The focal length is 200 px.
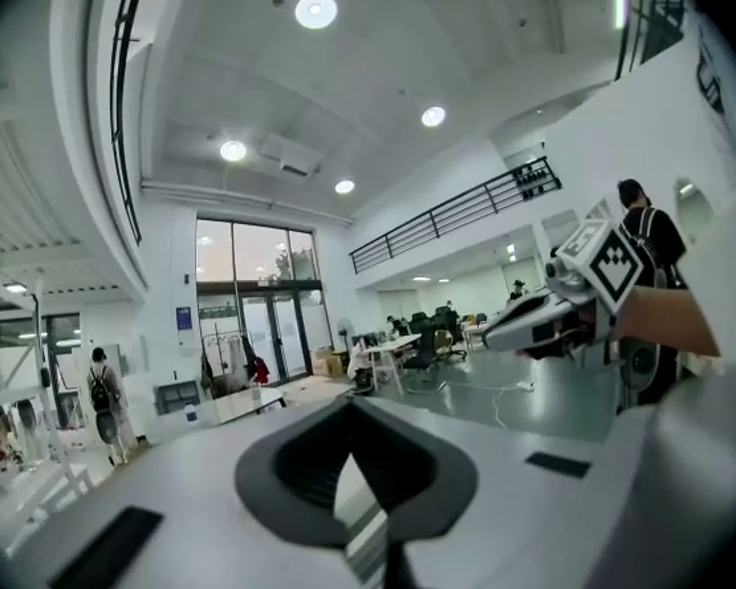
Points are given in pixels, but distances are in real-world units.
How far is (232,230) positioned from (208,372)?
3509mm

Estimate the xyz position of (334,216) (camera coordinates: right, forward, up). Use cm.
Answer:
(-106.5, 628.5, 256.8)

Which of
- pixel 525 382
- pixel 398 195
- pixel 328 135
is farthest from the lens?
pixel 398 195

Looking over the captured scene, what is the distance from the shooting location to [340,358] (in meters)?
5.04

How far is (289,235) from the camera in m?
5.77

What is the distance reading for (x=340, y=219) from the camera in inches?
255.87

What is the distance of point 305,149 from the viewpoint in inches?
151.94

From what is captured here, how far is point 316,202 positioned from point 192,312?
15.627 feet

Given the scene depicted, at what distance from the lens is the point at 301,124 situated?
3.63 m

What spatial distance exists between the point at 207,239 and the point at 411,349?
5.19m

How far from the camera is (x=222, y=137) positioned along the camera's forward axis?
119.37 inches

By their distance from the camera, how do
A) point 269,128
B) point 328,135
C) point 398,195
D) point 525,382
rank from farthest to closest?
point 398,195
point 328,135
point 269,128
point 525,382

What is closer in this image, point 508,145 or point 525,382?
point 525,382

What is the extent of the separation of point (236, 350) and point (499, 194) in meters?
6.65

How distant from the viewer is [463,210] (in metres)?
4.40

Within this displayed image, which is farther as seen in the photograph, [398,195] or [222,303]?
[398,195]

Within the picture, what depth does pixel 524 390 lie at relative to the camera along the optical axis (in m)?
1.87

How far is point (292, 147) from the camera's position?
12.181 ft

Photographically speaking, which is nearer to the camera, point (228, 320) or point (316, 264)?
point (228, 320)

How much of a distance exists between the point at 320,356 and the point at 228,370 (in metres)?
2.28

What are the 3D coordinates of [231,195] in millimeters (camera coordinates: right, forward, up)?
(-3178, 3835, 2378)

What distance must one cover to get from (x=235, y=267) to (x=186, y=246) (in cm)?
126.0

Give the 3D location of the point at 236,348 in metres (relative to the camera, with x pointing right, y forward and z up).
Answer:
(-2.711, 3.566, -1.120)
